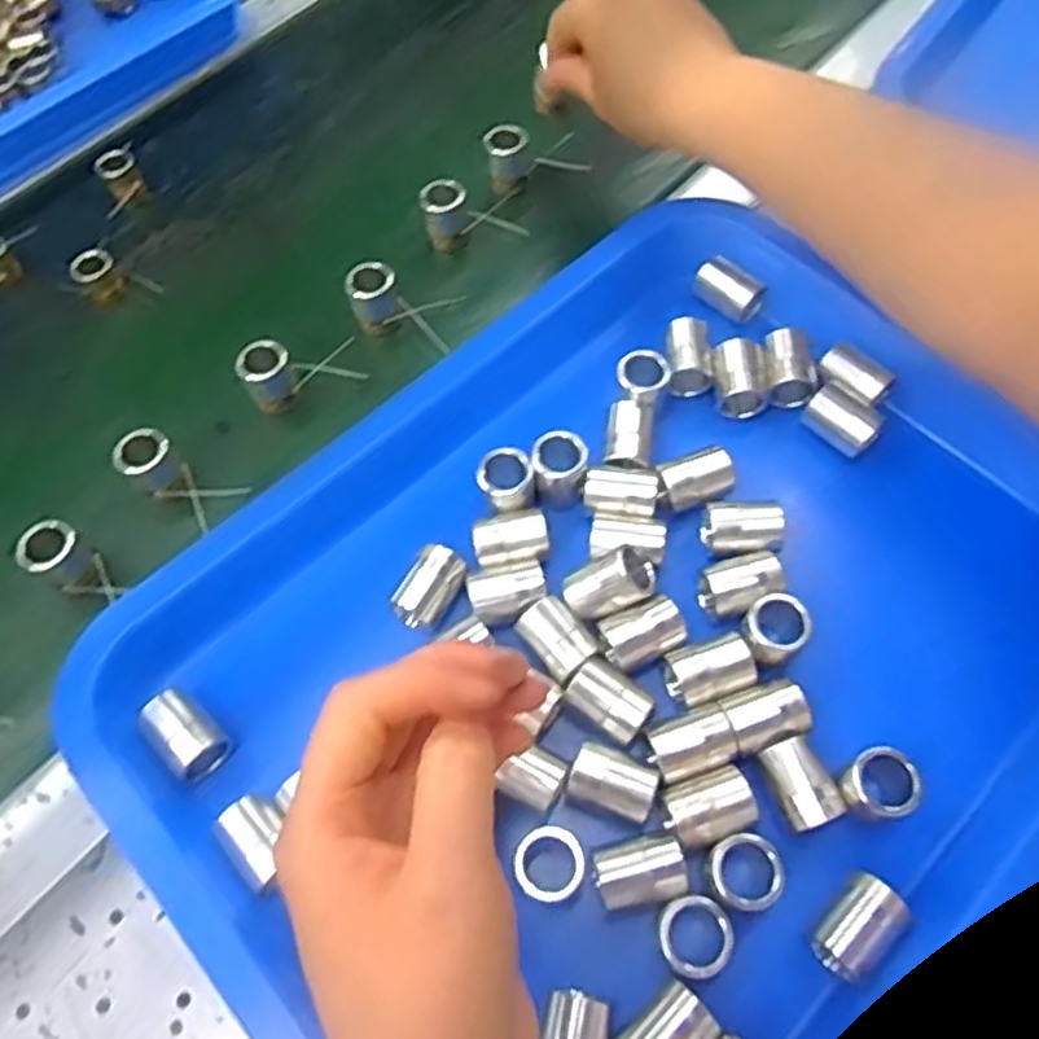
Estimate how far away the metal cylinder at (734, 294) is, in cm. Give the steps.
Opposite edges: (697, 270), (757, 311)
Real size ≈ 3.6 cm
Size in pixels = √((757 - 697)² + (311 - 270)²) = 73 px
Focal length ≈ 830 px
Distance from the camera = focal length · real size / size in pixels = 830 · 3.6 / 73 = 40.9 cm
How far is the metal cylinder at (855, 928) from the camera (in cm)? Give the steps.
Opposite edges: (893, 889), (828, 970)
Real size ≈ 3.5 cm
Size in pixels = √((893 - 828)² + (970 - 889)²) = 104 px
Distance from the camera = focal length · real size / size in pixels = 830 · 3.5 / 104 = 27.9 cm
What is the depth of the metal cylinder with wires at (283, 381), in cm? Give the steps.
Opposite edges: (257, 339), (367, 379)
Real size ≈ 5.7 cm
Size in pixels = √((367 - 257)² + (379 - 339)²) = 117 px
Distance from the camera = focal length · real size / size in pixels = 830 · 5.7 / 117 = 40.4 cm
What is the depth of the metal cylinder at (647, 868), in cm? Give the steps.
Opposite edges: (595, 880), (686, 864)
Real size ≈ 3.3 cm
Size in pixels = √((686 - 595)² + (880 - 864)²) = 92 px
Distance from the camera = focal length · real size / size in pixels = 830 · 3.3 / 92 = 29.8 cm
